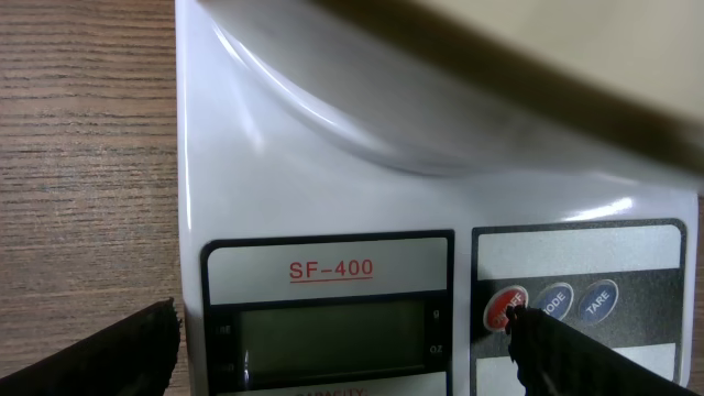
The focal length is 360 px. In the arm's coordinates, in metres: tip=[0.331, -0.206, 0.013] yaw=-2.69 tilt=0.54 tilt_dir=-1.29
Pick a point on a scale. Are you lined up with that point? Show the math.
Scale: pixel (360, 263)
Spot straight below the gripper: (348, 323)
Offset right in the image: about 0.002 m
Offset up in the image: about 0.017 m
Image right, in the arm's axes = (cos(yaw), sin(yaw)) = (cos(-2.69), sin(-2.69)) = (-0.900, -0.436)
Image up, in the arm's axes = (-sin(yaw), cos(yaw)) = (0.436, -0.900)
Move = offset right * image right + offset up * image up = 0.002 * (-0.900, -0.436) + 0.017 * (0.436, -0.900) = (0.006, -0.016) m
Goal = tip + move = (0.331, -0.206) + (0.006, -0.016) = (0.337, -0.222) m
Distance to move = sqrt(0.006^2 + (-0.016)^2) = 0.017 m
Lined up (within 0.02 m)? 0.017 < 0.02, so yes
